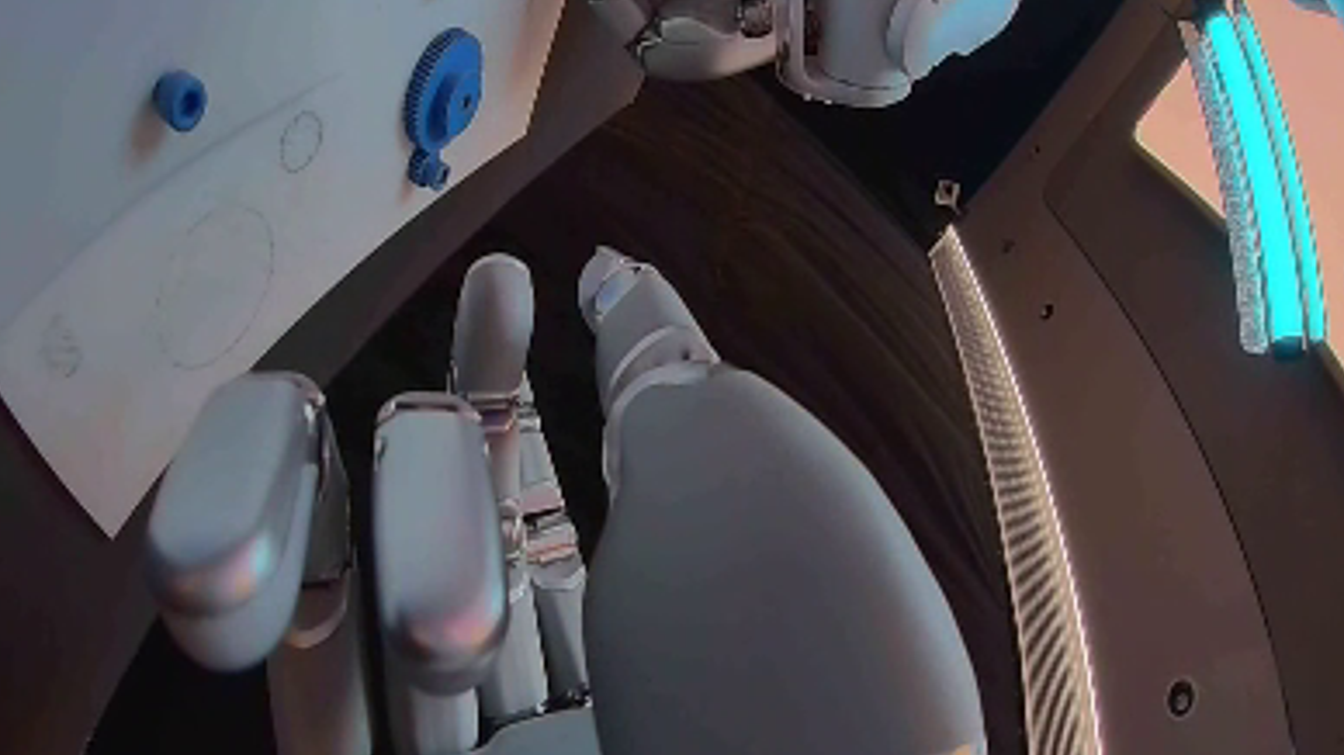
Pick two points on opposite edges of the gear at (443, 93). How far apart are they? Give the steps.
True size ≈ 8.2 cm
Edge pixels: (408, 182), (469, 31)
Size in the image = √((469 − 408)² + (182 − 31)²) = 163 px
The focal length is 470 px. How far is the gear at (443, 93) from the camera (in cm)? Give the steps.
Depth = focal length × true size ÷ size in the image = 470 × 8.2 ÷ 163 = 23.6 cm
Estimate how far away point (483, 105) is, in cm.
29.8
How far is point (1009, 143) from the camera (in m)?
2.142
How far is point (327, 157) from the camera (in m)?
0.183
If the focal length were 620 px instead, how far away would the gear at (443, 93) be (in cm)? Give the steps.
Depth = focal length × true size ÷ size in the image = 620 × 8.2 ÷ 163 = 31.2 cm
